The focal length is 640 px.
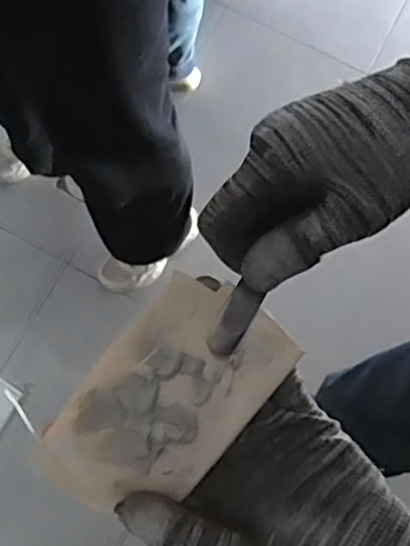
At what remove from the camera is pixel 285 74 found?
1.605m

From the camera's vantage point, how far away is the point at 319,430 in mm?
288

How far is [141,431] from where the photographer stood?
0.266 m

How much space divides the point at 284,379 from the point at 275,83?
141.9 centimetres

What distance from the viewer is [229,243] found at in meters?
0.291

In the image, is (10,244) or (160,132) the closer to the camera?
(160,132)

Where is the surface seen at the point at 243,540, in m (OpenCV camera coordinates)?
(0.015, 0.106, 0.250)

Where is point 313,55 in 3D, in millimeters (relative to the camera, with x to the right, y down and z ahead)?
(264, -536, 1614)

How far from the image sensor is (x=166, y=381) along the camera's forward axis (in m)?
0.268

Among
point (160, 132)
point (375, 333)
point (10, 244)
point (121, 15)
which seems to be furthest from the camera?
point (375, 333)

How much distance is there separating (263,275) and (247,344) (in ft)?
0.103

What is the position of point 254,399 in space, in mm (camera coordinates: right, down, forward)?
(22, 56, 283)

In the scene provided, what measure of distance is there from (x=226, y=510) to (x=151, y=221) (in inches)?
40.00

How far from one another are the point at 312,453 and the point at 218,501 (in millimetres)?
47

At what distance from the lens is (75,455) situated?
0.876ft

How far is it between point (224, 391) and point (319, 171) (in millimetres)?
103

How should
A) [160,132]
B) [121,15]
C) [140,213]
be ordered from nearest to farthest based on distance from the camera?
[121,15] < [160,132] < [140,213]

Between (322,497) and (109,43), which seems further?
(109,43)

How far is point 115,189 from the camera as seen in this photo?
102.4 centimetres

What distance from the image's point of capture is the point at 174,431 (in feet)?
0.883

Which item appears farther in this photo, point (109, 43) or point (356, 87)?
point (109, 43)

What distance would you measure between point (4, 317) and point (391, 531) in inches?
51.99

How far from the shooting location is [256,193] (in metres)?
0.279
